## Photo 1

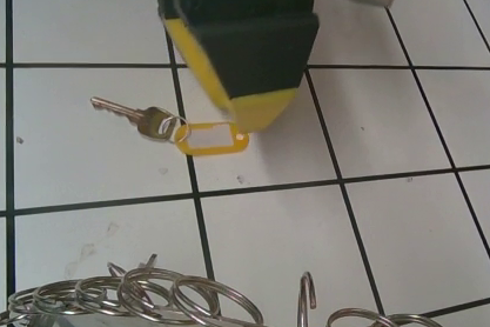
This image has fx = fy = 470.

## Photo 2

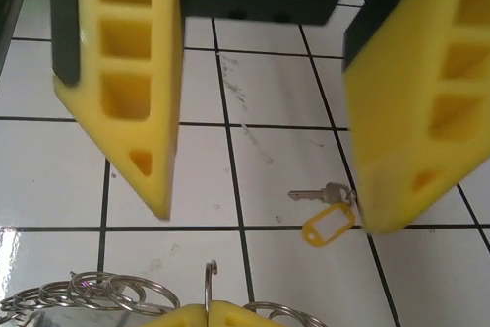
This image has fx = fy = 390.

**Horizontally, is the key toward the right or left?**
right

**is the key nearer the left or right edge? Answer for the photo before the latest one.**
left

